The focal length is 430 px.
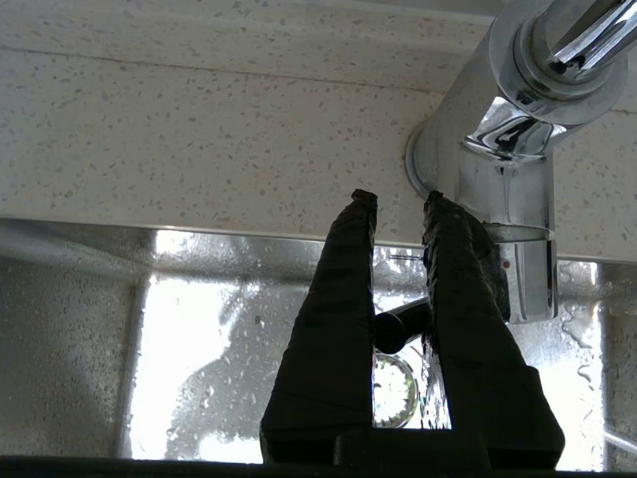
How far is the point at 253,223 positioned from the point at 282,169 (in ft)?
0.114

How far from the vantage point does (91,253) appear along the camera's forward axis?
0.338 metres

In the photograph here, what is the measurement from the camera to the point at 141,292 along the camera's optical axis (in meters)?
0.438

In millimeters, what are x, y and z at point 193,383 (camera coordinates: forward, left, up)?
(434, 122, -142)

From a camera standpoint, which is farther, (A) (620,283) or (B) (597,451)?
(B) (597,451)

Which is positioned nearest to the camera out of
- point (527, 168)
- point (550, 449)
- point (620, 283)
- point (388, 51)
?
point (550, 449)

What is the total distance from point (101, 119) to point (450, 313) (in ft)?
0.770

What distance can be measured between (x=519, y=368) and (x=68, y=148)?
256 millimetres

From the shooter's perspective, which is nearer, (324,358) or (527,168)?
(324,358)

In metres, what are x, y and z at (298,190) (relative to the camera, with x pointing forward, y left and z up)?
(0.249, 0.010, 0.027)

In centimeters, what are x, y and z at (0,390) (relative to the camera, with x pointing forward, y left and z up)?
(27.7, 19.4, -9.3)

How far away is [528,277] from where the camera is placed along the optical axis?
15.5 cm

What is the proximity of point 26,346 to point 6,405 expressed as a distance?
36 millimetres

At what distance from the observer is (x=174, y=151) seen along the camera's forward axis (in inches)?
9.87

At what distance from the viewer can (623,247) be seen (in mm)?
250

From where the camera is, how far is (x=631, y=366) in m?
0.390

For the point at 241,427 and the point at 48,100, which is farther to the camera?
the point at 241,427

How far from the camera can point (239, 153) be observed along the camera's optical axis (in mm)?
251

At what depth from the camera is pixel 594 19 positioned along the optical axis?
0.103m

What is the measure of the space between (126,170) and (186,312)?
223 millimetres

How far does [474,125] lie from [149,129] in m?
0.181

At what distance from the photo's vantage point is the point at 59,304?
0.324 m

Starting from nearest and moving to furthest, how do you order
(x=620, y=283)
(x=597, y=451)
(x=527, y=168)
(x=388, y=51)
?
(x=527, y=168) < (x=388, y=51) < (x=620, y=283) < (x=597, y=451)
